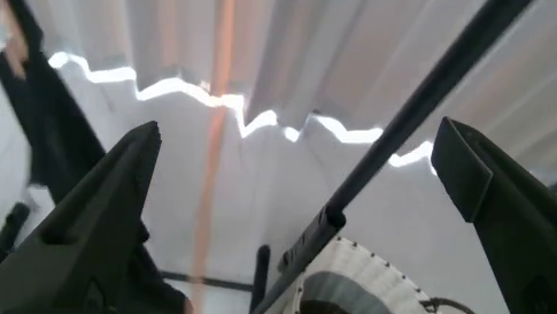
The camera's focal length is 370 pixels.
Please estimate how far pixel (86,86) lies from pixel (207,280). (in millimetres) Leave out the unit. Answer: 817
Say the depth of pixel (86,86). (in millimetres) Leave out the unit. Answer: 1320
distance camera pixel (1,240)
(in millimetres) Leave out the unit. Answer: 1008
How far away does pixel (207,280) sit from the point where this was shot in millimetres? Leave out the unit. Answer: 1121
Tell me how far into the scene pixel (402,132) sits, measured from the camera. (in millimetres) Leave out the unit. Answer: 337
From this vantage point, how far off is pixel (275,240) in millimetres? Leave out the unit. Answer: 1222
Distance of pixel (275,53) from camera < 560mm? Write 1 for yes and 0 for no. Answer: 0
